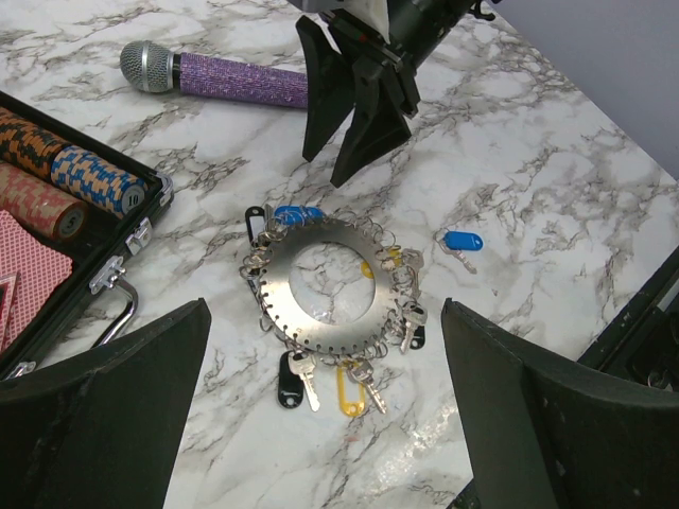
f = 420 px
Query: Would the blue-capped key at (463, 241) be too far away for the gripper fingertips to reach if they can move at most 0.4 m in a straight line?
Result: Nope.
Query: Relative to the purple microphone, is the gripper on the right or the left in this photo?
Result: Right.
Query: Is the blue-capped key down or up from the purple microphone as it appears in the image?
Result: Down.
